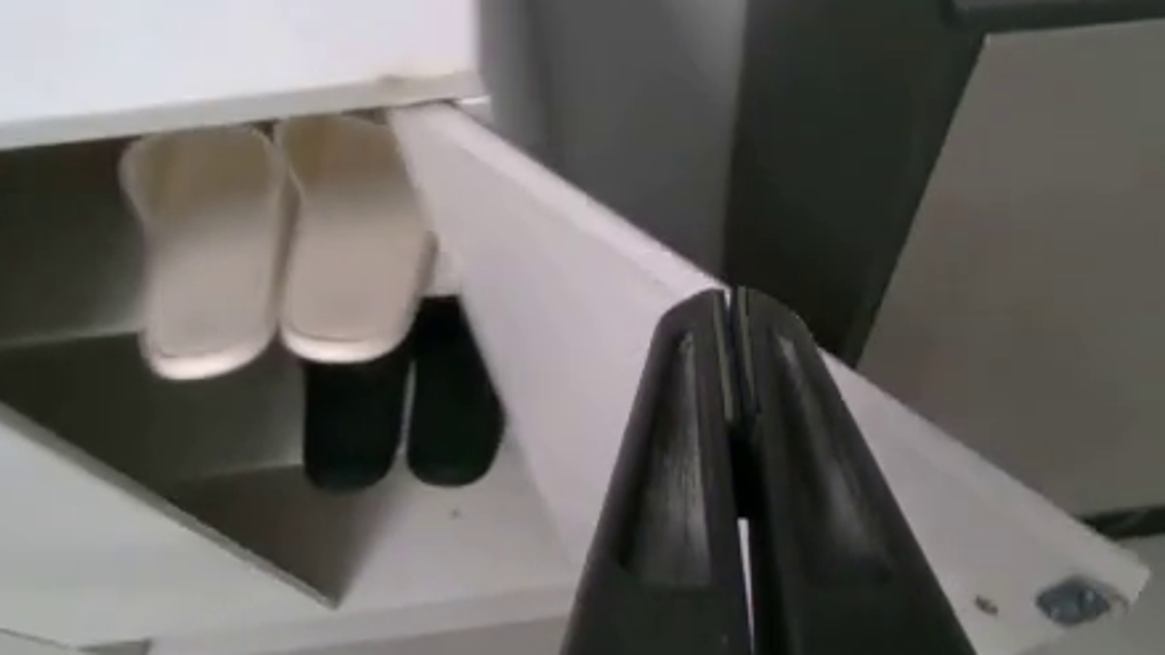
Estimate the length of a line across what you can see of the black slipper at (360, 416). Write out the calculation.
Physical size ≈ 8.0 cm
Opposite edges: (306, 416), (402, 416)
Size in pixels = 402 − 306 = 96 px
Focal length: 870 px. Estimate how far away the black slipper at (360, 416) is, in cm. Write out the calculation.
Depth = focal length × physical size ÷ size in pixels = 870 × 8.0 ÷ 96 = 72.5 cm
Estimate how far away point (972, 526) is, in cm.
23.9
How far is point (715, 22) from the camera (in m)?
0.690
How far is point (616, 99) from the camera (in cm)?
75.3
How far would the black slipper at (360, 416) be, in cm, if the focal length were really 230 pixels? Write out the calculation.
Depth = focal length × physical size ÷ size in pixels = 230 × 8.0 ÷ 96 = 19.2 cm
